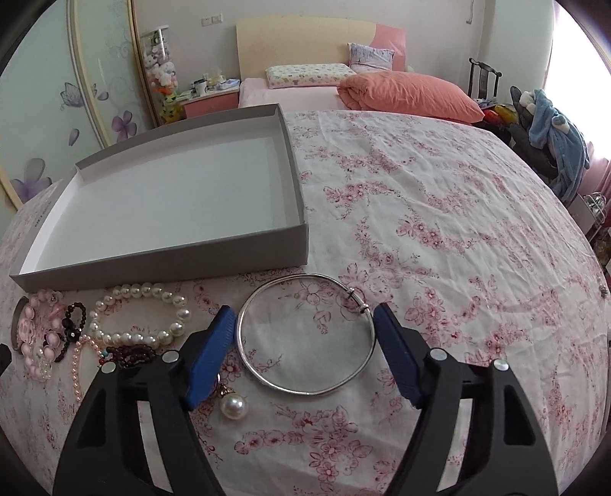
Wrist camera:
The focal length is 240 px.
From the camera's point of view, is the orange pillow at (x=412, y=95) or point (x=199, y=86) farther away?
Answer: point (x=199, y=86)
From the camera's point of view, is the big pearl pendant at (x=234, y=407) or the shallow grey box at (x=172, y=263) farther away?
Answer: the shallow grey box
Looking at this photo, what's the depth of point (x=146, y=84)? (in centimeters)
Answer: 135.6 centimeters
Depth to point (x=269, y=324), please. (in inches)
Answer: 4.8 inches
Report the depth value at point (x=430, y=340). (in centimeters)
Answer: 11.1 centimeters
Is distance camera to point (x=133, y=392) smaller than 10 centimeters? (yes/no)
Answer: yes
